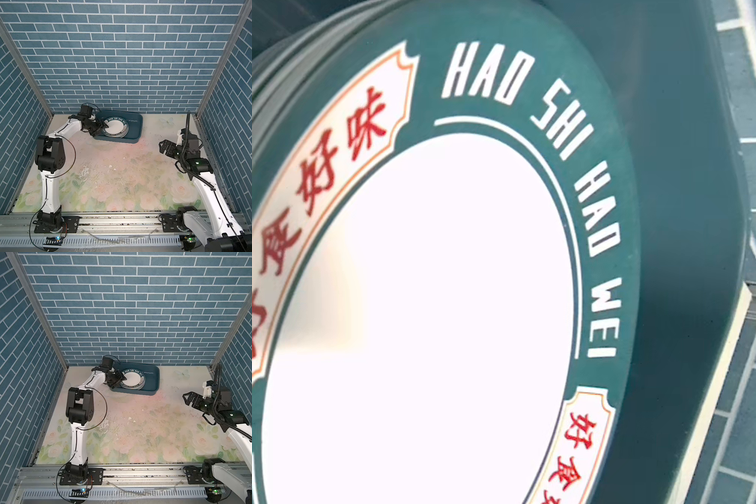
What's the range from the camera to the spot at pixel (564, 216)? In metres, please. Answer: It's roughly 0.187 meters from the lens.
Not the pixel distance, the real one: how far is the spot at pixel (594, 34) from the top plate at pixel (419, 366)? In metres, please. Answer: 0.129 meters
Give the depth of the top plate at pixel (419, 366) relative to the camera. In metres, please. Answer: It's 0.147 meters away.
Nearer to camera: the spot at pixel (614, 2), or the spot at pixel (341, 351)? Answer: Looks like the spot at pixel (341, 351).
